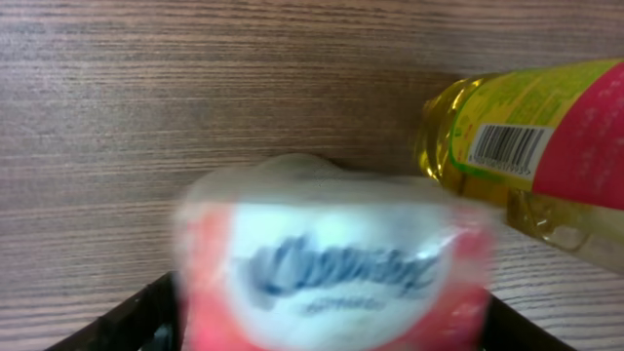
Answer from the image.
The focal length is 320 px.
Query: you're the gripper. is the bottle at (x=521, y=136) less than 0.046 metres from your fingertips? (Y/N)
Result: N.
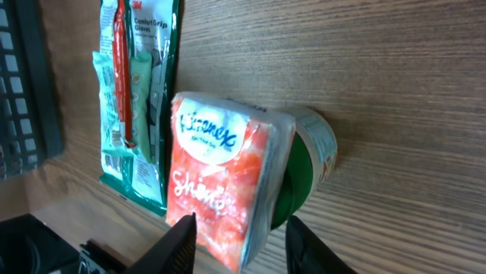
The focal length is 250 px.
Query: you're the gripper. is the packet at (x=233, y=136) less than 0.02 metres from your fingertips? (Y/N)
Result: N.
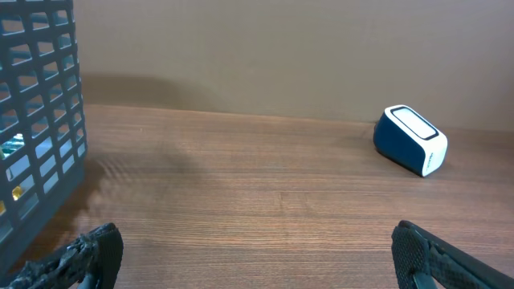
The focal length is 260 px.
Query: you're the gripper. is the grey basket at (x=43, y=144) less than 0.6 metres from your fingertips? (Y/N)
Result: Y.
